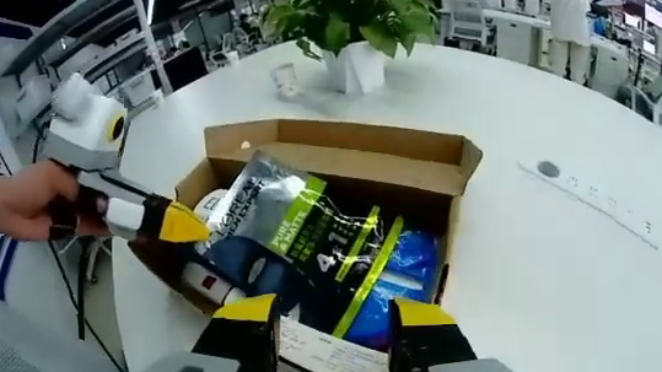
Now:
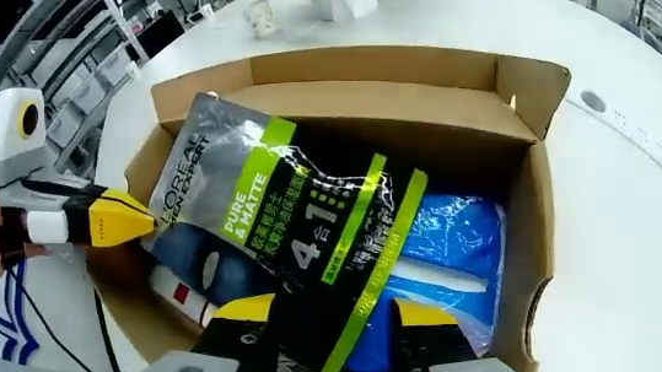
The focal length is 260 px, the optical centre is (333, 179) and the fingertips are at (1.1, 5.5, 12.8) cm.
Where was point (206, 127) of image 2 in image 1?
[263, 174]
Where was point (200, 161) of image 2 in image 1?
[257, 197]
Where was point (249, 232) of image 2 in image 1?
[290, 246]
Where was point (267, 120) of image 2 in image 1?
[305, 177]
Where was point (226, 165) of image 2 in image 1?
[276, 202]
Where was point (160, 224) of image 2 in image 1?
[214, 235]
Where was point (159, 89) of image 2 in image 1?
[209, 131]
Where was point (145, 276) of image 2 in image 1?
[181, 267]
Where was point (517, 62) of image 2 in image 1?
[469, 144]
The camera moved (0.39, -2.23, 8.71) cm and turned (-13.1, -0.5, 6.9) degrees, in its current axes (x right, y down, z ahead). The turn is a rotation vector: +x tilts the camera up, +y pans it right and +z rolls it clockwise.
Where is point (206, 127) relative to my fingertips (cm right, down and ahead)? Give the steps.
Match in image 1: (263, 174)
Lens distortion: too large to triangulate
Depth ≈ 15.0 cm
Right of the camera ≈ -8.1 cm
Down from the camera ≈ -3.3 cm
Offset = (right, down, depth) - fingertips = (-8.1, -3.3, 15.0) - (1.1, 5.5, 12.8) = (-9.2, -8.8, 2.2) cm
Between the fingers? no
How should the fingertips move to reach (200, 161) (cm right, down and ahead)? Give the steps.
Match in image 1: (257, 197)
Lens distortion: too large to triangulate
Depth ≈ 14.6 cm
Right of the camera ≈ -8.2 cm
Down from the camera ≈ -1.1 cm
Offset = (right, down, depth) - fingertips = (-8.2, -1.1, 14.6) - (1.1, 5.5, 12.8) = (-9.3, -6.6, 1.8) cm
Between the fingers? no
